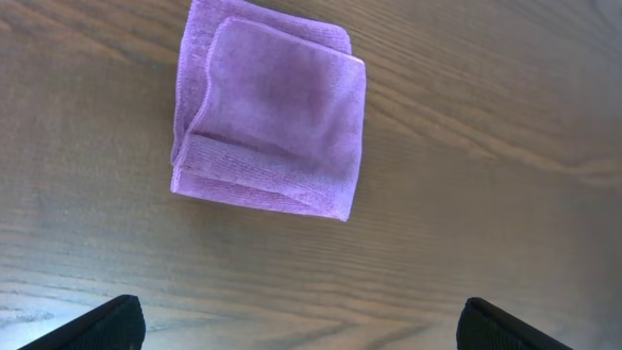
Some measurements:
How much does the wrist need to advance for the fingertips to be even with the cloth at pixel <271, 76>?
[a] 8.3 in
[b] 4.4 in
[a]
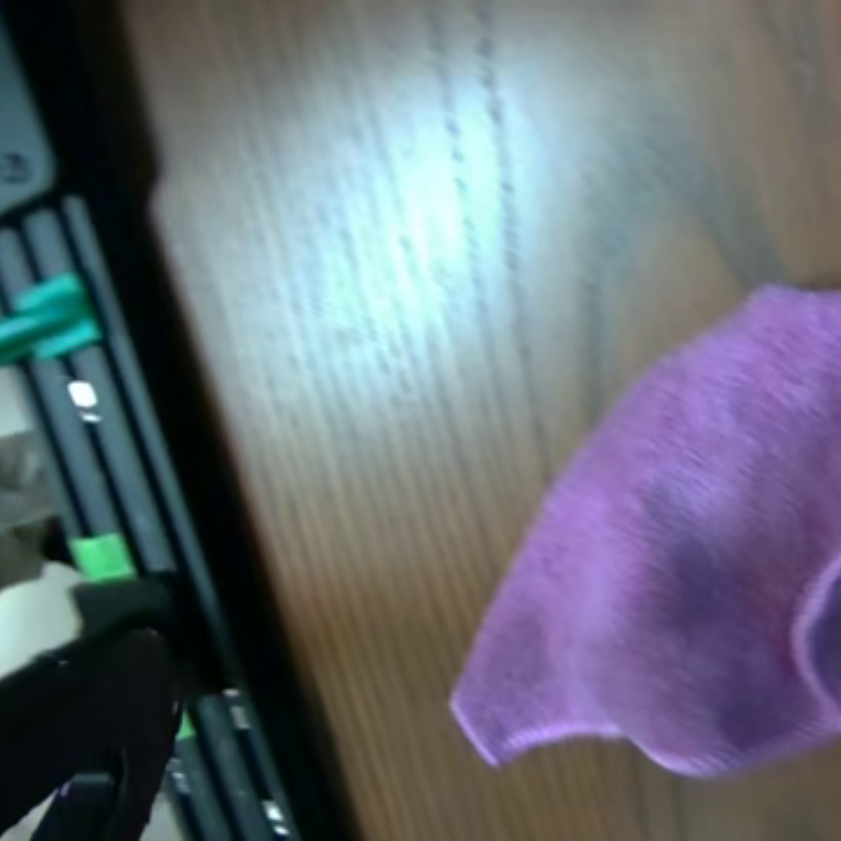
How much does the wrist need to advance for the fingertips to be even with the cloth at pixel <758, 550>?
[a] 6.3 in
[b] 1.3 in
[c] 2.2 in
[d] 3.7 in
[d]
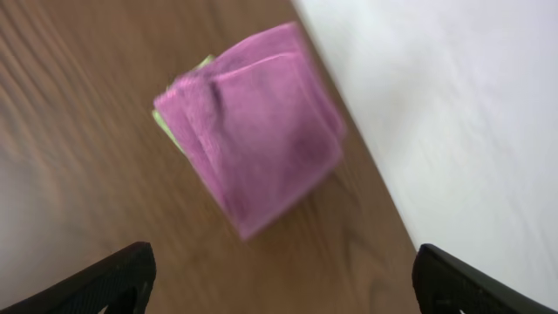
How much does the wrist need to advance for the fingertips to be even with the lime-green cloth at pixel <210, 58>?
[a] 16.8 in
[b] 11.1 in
[b]
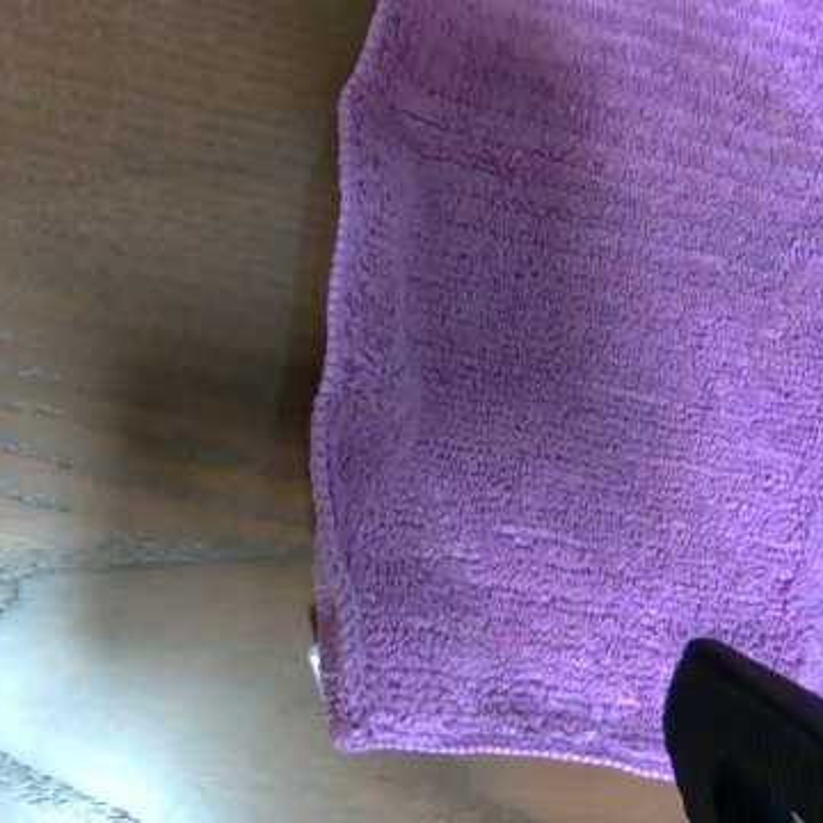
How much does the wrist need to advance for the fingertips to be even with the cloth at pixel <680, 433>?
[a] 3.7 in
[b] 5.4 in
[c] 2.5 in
[a]
